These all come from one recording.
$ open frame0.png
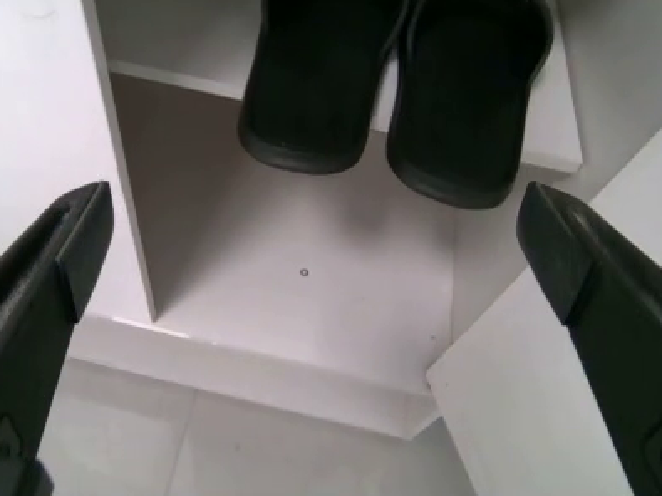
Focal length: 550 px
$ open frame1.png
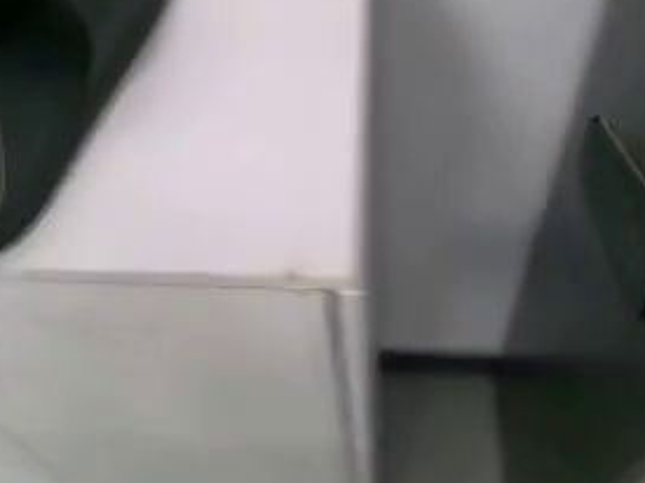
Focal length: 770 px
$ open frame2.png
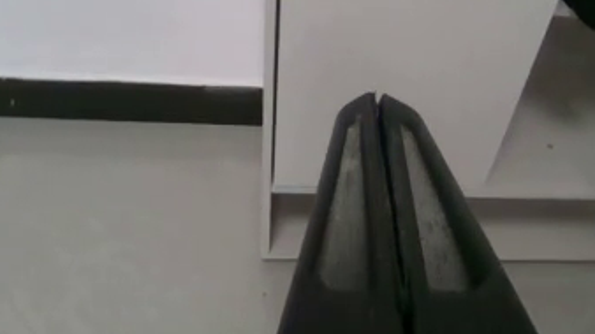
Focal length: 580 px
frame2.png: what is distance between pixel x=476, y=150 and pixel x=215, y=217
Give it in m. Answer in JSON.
{"result_m": 0.295}
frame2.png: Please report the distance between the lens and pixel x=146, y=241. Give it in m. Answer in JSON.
{"result_m": 0.621}
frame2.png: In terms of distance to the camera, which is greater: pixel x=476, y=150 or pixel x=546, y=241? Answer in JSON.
{"result": "pixel x=546, y=241"}
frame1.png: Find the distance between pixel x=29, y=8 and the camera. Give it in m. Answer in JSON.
{"result_m": 0.412}
